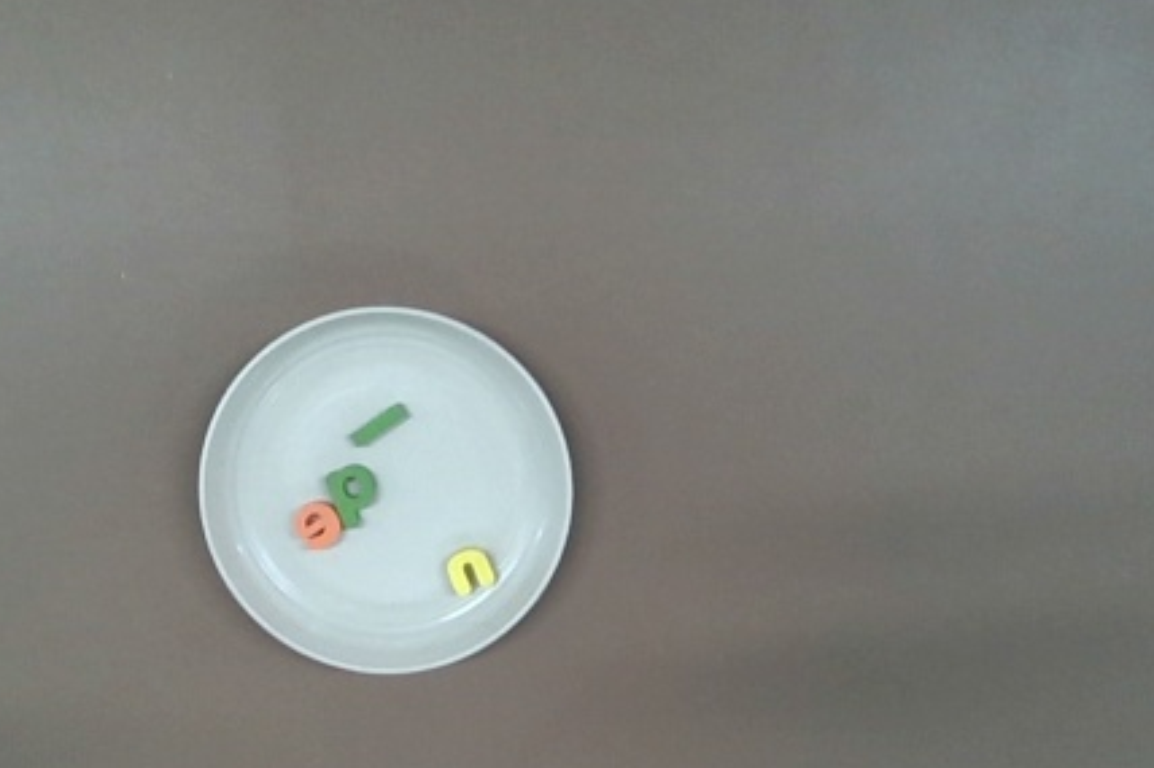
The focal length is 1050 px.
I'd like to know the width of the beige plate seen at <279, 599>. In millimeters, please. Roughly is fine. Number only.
201
